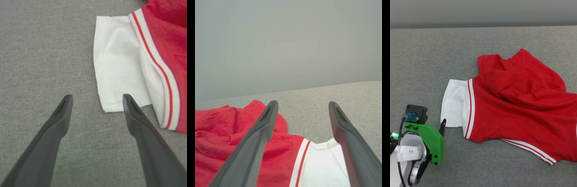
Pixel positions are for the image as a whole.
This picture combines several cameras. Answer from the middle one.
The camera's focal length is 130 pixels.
> Estimate, in the real 3D scene, the distance from the point at <335, 159> to the garment at pixel <223, 135>. Report lengths in metres. Roughly is fine. Digits only.
0.21
> Let me know the depth of the pale wall at pixel <276, 39>. Report lengths in metres. Roughly is fine. Digits only.
0.54
> Looking at this photo, what's the depth of the point at <327, 53>? Report lengths in metres. Roughly is fine. Digits only.
0.54
> Work out how far the garment at pixel <223, 135> is from the camera's viewpoint. Report lengths in metres. Roughly is fine. Digits only.
0.26
> So is the point at <308, 122> further from the camera than 0.7 m, would you say? Answer yes or no.
No
> How far from the camera would you say the point at <291, 56> is? Report lengths in metres. Roughly is fine. Digits only.
0.57
> depth check: the point at <269, 169> vs the point at <278, 123>, which is farther
point at <278, 123>
> Which is nearer to the camera, would you say: the point at <335, 159> or the point at <288, 42>?
point at <335, 159>
